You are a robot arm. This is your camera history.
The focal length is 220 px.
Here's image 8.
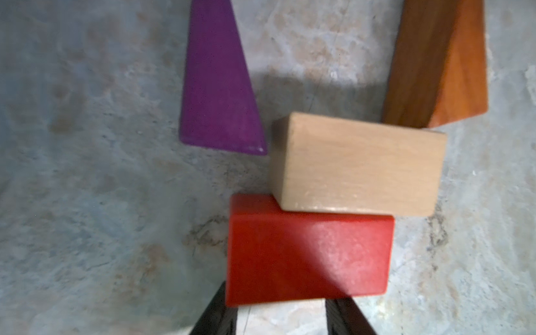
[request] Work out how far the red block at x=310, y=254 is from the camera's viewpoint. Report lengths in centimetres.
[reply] 7.2
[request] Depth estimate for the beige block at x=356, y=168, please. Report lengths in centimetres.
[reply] 7.1
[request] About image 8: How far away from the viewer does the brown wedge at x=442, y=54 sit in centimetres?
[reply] 7.1
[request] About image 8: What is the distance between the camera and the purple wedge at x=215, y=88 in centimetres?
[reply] 6.3
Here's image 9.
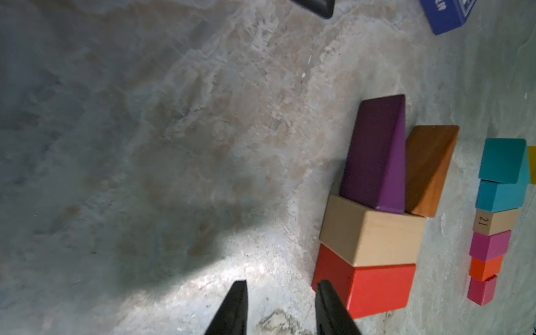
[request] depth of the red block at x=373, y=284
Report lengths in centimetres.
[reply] 12.0
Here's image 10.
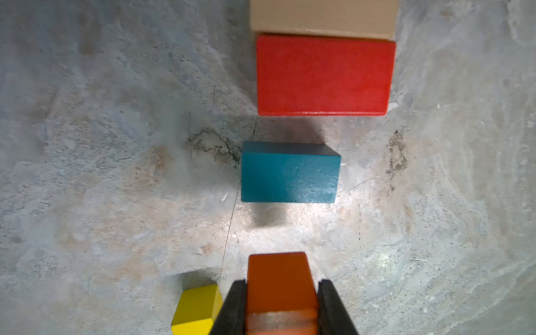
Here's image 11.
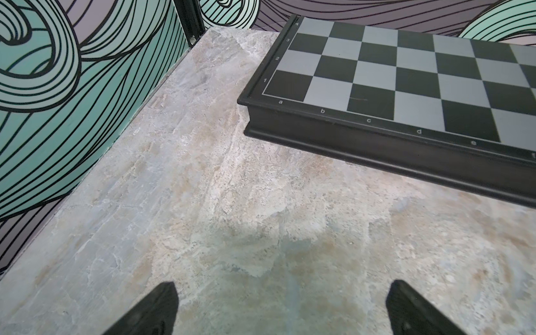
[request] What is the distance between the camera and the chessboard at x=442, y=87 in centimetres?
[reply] 20.0
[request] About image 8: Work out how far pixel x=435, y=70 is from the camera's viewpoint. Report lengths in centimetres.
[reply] 7.4
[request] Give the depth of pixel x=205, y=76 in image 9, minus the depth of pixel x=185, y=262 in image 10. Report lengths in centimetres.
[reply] -5.4
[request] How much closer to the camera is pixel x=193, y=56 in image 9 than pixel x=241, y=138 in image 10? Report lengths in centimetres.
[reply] 3.4
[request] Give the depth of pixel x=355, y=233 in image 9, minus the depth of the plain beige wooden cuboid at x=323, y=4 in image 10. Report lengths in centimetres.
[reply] 3.0
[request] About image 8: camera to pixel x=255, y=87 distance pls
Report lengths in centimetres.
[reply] 9.1
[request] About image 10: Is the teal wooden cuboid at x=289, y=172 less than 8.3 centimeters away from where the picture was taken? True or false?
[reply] false
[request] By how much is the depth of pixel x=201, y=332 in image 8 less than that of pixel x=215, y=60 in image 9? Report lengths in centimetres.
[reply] 2.8
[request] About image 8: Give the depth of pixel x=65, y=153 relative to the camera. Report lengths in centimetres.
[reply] 8.5
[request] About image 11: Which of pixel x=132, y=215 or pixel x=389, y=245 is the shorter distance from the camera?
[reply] pixel x=389, y=245
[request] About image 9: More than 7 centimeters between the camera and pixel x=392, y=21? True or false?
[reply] true
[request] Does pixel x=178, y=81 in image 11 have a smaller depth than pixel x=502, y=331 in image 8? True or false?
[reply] false
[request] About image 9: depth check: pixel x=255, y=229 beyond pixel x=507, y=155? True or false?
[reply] false
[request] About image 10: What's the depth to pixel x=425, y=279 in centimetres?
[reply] 16.5
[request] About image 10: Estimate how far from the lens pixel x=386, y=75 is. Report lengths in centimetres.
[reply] 9.1
